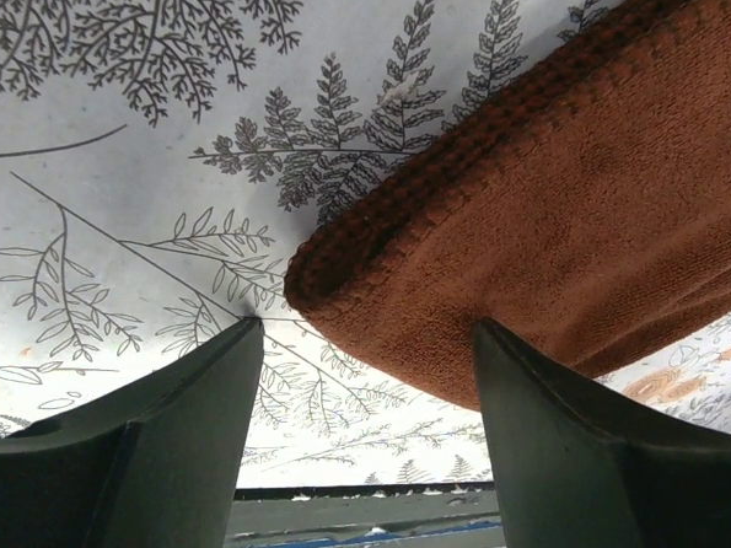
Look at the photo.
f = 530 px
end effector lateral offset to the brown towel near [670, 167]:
Right: 0.08 metres
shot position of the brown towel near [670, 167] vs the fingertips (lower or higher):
Higher
